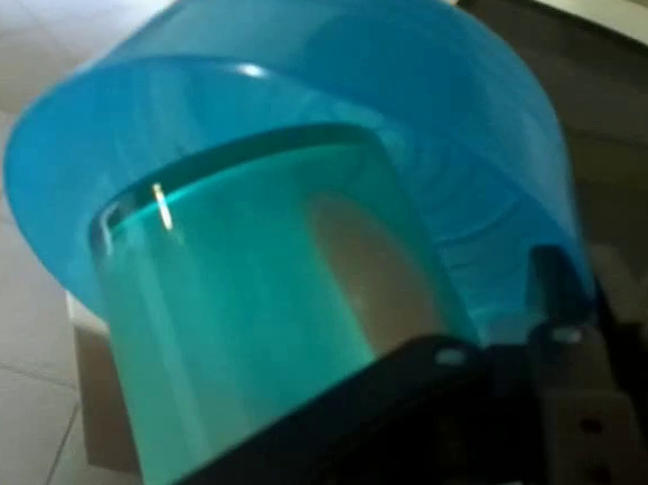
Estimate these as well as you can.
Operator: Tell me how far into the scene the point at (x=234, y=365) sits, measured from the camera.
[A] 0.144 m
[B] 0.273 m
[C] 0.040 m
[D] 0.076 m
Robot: [A] 0.144 m
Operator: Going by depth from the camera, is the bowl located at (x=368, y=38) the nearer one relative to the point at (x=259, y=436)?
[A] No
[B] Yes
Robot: [A] No
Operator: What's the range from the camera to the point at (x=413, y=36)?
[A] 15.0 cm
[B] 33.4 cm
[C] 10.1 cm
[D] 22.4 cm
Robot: [A] 15.0 cm
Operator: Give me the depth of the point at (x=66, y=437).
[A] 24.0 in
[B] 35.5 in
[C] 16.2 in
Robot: [A] 24.0 in
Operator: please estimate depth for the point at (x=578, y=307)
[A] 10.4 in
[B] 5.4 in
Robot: [B] 5.4 in
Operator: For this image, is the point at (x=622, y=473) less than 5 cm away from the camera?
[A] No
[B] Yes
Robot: [A] No
